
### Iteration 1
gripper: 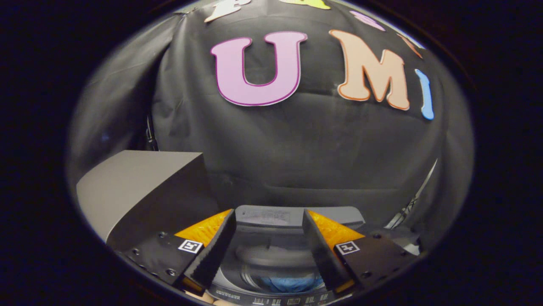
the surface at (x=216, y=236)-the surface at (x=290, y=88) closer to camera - the surface at (x=216, y=236)
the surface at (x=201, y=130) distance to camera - 0.430m
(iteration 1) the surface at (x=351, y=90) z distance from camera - 0.289m
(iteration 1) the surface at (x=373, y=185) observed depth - 0.422m

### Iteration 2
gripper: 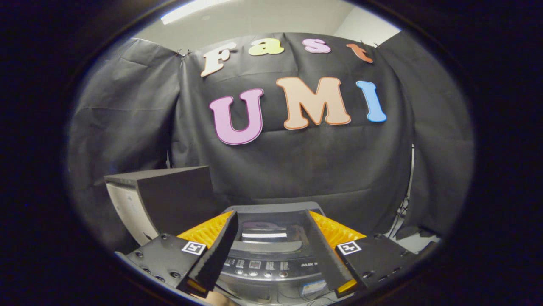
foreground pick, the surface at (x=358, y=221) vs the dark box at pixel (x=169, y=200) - the dark box at pixel (x=169, y=200)
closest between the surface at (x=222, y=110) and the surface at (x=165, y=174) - the surface at (x=165, y=174)
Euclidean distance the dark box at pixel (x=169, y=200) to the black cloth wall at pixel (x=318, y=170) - 0.566m
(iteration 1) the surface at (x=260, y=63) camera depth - 0.298m

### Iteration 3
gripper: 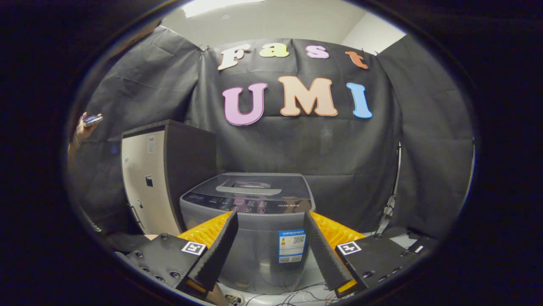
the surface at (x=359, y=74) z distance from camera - 0.649m
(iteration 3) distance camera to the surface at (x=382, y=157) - 0.680m
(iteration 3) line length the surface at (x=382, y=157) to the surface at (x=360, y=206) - 0.380m
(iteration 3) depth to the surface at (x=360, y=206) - 0.720m
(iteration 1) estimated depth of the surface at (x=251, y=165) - 0.448m
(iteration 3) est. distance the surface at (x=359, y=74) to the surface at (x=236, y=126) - 0.926m
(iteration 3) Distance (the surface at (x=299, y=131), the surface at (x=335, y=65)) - 0.617m
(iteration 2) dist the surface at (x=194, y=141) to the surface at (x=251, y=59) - 0.622m
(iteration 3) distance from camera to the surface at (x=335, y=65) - 0.663m
